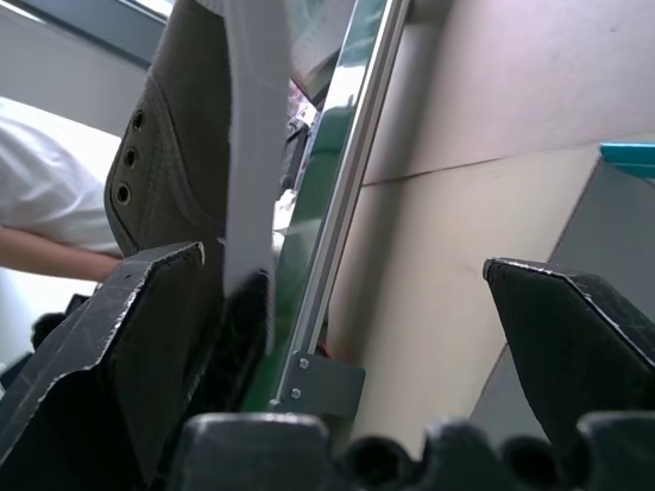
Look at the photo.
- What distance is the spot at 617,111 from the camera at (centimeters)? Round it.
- The spot at 617,111 sits about 25 centimeters away.
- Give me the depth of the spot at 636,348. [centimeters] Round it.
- Maybe 6 centimeters.
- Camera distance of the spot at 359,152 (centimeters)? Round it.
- About 37 centimeters.
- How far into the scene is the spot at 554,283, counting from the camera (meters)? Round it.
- That's 0.08 meters.
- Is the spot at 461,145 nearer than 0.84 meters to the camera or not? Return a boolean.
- True
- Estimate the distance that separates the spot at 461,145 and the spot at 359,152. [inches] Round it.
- 3 inches or so.
